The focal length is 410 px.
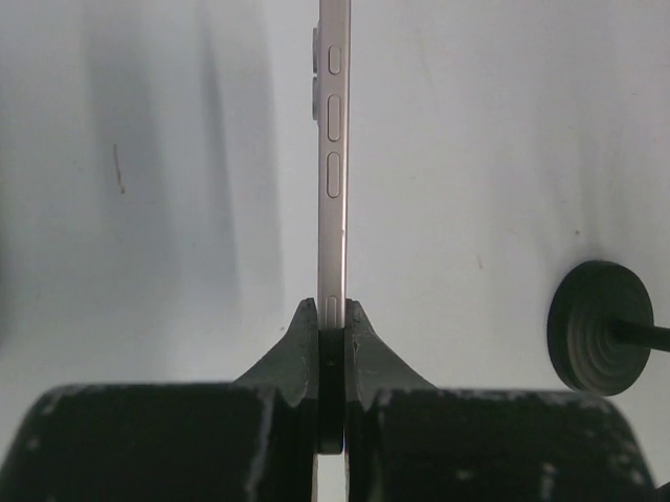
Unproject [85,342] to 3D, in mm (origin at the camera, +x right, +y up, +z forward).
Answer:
(-129, -45, 207)

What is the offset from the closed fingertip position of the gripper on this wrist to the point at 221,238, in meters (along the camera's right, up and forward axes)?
(-0.065, 0.026, 0.084)

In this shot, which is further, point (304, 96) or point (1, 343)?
point (304, 96)

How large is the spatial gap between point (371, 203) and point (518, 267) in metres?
0.136

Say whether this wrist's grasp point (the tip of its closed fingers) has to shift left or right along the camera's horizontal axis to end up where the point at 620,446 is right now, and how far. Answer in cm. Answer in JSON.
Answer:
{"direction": "right", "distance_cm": 2.5}

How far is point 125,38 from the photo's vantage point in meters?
0.215

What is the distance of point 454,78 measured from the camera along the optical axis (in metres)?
0.296

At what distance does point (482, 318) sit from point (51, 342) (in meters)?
0.270

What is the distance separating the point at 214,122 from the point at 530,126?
243mm

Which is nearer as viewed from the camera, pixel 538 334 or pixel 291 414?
pixel 291 414

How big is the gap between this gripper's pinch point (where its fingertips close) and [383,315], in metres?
0.129

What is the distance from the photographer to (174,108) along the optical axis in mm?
224

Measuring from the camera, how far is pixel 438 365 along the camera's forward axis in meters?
0.289

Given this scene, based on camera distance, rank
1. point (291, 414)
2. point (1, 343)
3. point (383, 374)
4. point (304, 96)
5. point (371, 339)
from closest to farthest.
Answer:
point (291, 414) < point (383, 374) < point (371, 339) < point (1, 343) < point (304, 96)

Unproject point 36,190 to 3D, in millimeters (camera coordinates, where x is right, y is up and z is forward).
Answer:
(-149, 31, 200)

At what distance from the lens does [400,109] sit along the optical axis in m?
0.279

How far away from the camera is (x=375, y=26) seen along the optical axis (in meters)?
0.272

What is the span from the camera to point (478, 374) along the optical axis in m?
0.302

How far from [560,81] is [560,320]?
19.8 cm

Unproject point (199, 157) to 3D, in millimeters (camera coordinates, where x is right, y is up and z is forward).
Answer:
(-78, 55, 229)

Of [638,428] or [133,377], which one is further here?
[638,428]

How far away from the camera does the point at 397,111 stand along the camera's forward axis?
10.94 inches

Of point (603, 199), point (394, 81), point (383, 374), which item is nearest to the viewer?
point (383, 374)

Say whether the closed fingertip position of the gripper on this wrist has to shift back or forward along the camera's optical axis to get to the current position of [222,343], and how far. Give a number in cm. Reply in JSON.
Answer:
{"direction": "forward", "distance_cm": 8.4}

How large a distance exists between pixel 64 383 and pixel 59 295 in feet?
0.145

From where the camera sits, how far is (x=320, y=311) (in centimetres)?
11.3

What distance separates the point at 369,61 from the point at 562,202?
19.7 centimetres
